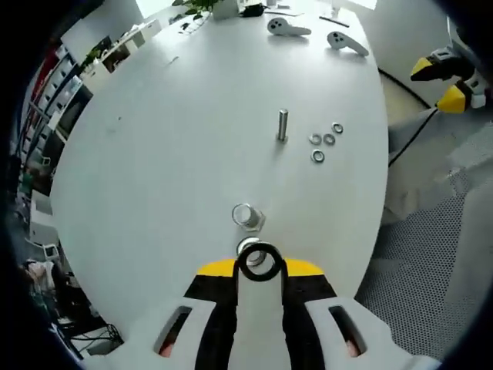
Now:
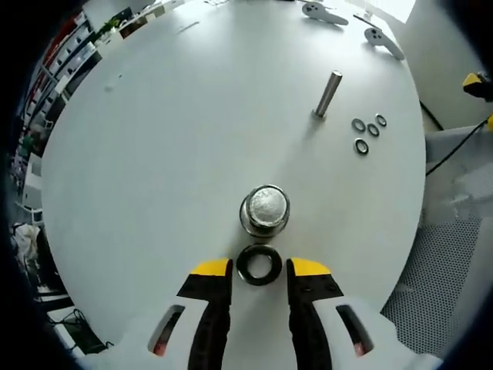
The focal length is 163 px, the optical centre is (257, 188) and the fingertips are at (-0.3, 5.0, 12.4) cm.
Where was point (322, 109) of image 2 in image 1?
[282, 134]
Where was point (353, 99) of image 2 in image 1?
[311, 115]
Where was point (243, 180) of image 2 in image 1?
[229, 201]
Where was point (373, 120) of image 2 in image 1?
[330, 130]
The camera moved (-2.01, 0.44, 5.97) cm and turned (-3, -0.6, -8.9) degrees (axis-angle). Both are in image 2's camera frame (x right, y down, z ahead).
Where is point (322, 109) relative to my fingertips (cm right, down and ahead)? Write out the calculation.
In image 1: (282, 134)
Lens distortion: too large to triangulate
Depth by eye ≈ 13.8 cm
Right of the camera ≈ 6.3 cm
Down from the camera ≈ -7.8 cm
Offset = (right, down, depth) - fingertips = (6.3, -7.8, 13.8) - (-0.3, 5.0, 12.4) = (6.6, -12.8, 1.4) cm
If I closed now, would that point be between the fingertips? no
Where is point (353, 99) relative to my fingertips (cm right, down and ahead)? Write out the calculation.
In image 1: (311, 115)
Lens distortion: too large to triangulate
Depth by eye ≈ 16.3 cm
Right of the camera ≈ 12.4 cm
Down from the camera ≈ -11.5 cm
Offset = (right, down, depth) - fingertips = (12.4, -11.5, 16.3) - (-0.3, 5.0, 12.4) = (12.7, -16.5, 3.9) cm
If I closed now, would that point be between the fingertips? no
